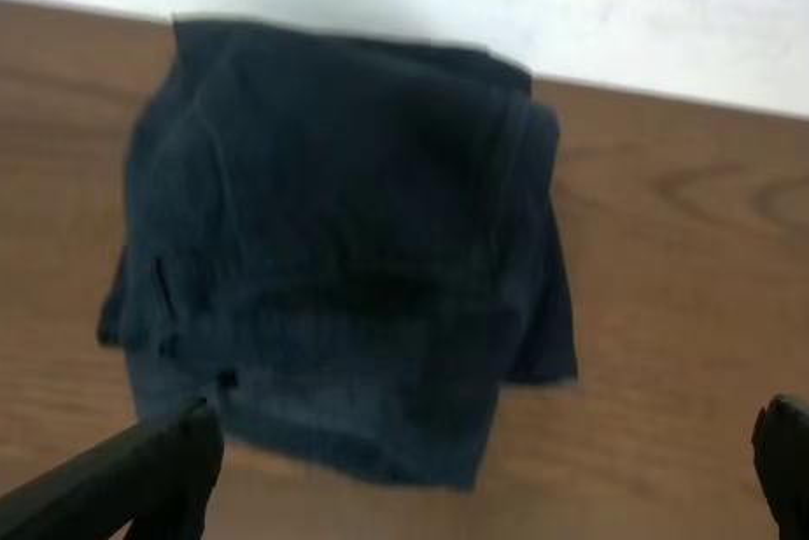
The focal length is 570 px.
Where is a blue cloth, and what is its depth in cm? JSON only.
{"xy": [337, 300], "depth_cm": 35.8}
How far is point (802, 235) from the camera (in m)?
0.505
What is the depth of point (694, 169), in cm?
51.7
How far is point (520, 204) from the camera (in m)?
0.387
